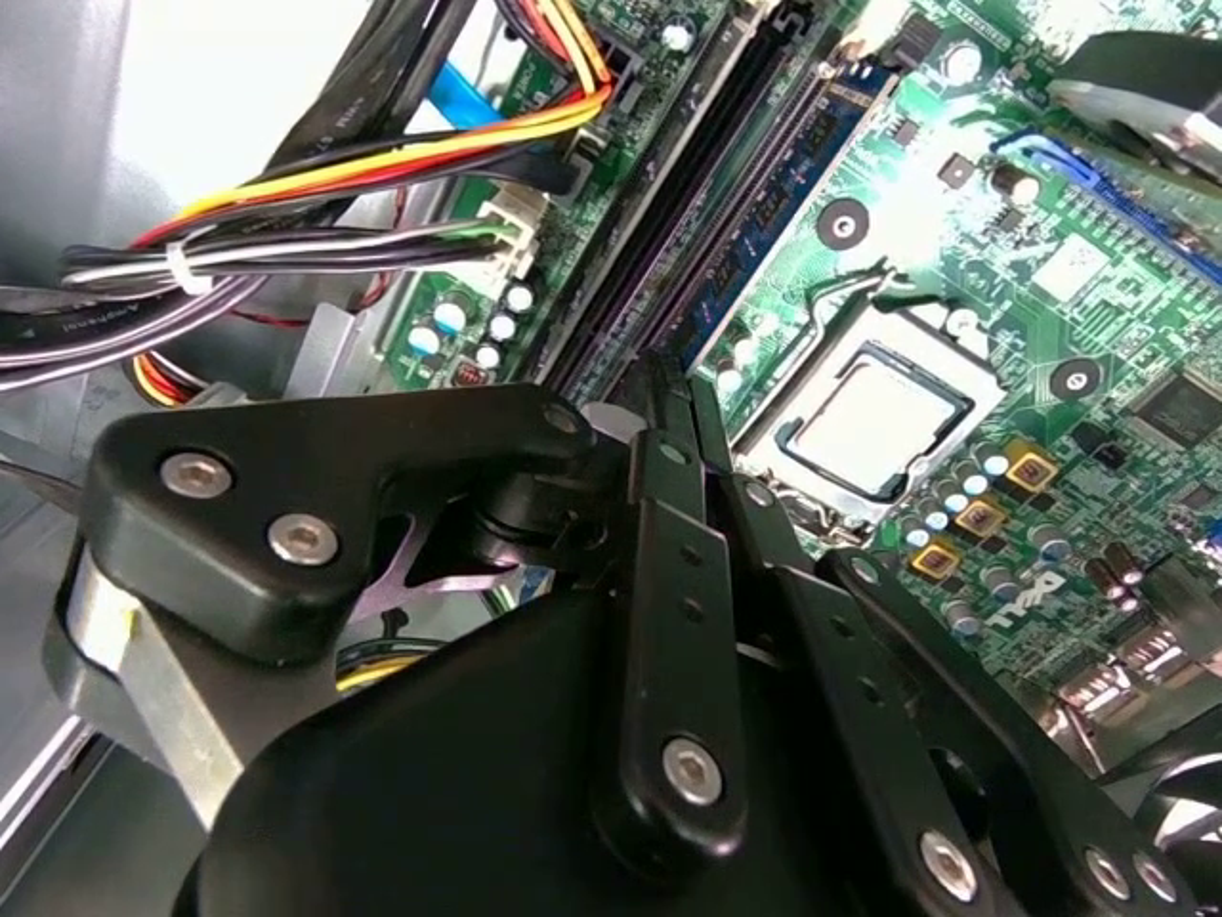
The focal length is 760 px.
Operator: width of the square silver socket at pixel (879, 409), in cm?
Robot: approx. 5.8 cm
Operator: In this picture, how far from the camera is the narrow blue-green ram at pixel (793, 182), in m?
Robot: approx. 0.169 m
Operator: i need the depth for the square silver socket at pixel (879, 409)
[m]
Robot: approx. 0.195 m
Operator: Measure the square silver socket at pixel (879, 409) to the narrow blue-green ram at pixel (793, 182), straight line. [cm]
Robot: approx. 6.3 cm
